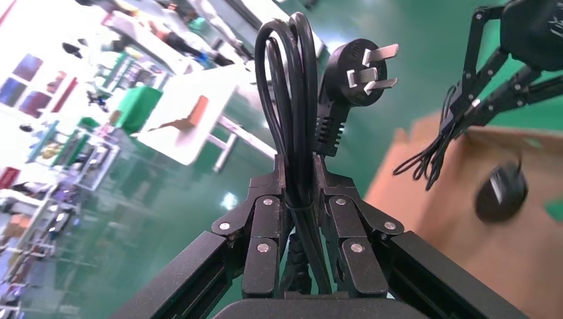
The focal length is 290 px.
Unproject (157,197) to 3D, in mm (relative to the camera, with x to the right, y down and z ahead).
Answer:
(-1318, 359, 3033)

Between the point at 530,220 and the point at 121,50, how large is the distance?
5.002 meters

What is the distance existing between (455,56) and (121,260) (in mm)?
3331

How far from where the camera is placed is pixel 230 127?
1.545 meters

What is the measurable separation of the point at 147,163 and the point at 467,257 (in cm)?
382.3

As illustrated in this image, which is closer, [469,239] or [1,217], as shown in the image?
[469,239]

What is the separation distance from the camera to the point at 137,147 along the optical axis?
13.939ft

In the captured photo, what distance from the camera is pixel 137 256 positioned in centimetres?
276.2

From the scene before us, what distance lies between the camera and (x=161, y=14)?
3747mm

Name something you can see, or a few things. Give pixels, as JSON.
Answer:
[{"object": "looped power cord", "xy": [285, 80]}, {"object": "pronged plug", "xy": [358, 66]}]

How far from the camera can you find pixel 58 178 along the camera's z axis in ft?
14.003

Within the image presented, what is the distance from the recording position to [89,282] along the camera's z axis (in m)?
3.248

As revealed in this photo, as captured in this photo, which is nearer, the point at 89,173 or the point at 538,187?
the point at 538,187

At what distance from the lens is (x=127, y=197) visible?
359.0 centimetres

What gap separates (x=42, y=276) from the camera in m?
4.347

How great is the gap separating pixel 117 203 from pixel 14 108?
2.113 metres

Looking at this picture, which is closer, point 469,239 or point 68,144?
point 469,239

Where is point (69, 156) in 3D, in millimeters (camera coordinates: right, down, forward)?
(-3197, -97, 4301)
